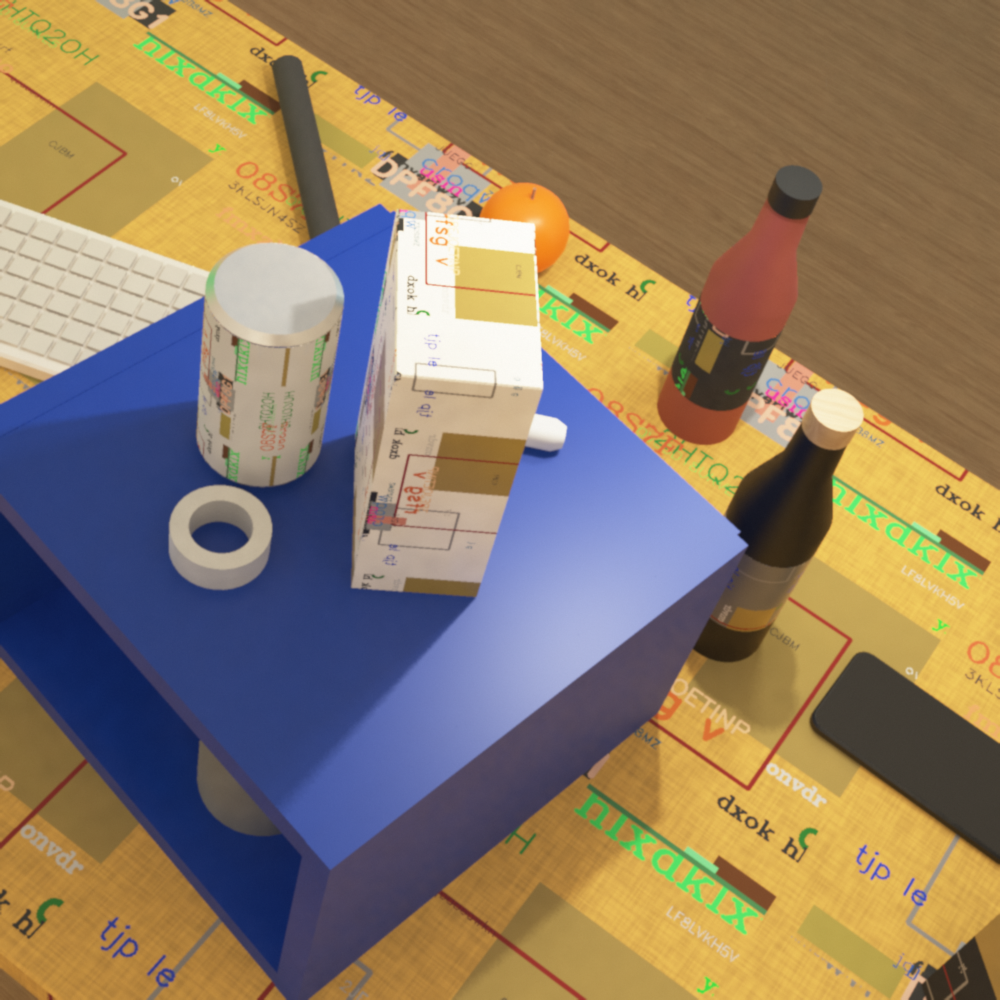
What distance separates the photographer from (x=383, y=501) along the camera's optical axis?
0.804 m

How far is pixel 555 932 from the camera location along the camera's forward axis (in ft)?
3.232

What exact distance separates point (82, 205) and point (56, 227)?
0.150 ft

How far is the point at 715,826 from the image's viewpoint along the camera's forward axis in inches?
41.07

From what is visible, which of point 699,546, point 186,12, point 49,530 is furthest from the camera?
point 186,12

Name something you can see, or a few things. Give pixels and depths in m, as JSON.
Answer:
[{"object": "box", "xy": [445, 402], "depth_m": 0.744}]

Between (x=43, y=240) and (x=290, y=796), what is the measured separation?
0.559 m

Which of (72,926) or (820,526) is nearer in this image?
(72,926)

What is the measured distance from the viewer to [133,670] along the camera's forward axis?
3.323ft

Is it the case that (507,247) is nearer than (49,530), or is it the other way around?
(507,247)

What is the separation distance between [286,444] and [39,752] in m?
0.271

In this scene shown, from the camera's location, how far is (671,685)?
3.445 feet

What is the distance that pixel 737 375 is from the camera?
3.783 ft

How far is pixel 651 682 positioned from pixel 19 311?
19.71 inches

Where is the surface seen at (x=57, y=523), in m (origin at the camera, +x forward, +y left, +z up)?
(0.857, 0.223, -0.012)

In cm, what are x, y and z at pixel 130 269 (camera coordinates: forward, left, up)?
(119.6, 26.0, 16.2)

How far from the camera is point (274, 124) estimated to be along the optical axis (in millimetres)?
1325

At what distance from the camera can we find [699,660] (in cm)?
111.1
